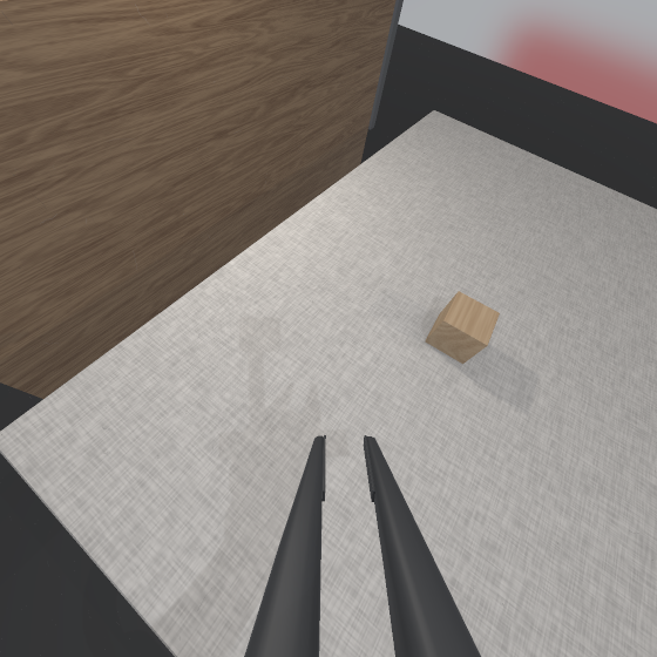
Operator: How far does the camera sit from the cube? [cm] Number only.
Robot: 33.9
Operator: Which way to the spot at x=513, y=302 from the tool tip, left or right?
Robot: right
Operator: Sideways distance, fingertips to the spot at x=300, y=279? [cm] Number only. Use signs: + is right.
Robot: -4.9
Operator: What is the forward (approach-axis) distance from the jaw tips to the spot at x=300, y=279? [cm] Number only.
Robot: 30.2
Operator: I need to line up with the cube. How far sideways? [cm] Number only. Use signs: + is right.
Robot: 15.2
